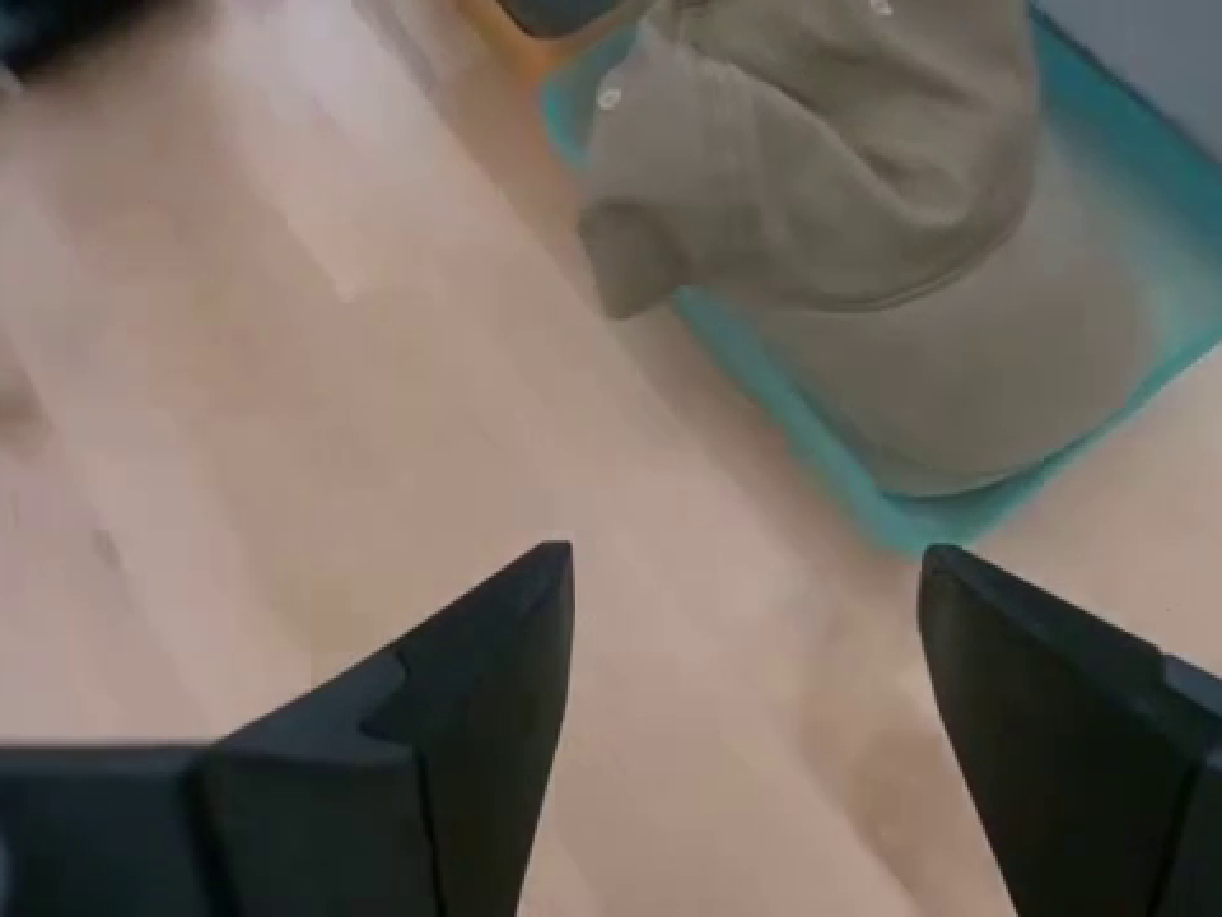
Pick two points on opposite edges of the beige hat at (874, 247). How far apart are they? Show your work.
True size ≈ 18.0 cm
Opposite edges: (586, 247), (1106, 247)
Size in the image = 1106 - 586 = 520 px
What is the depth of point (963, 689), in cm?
9.5
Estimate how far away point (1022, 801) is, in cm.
8.3
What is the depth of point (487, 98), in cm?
42.6
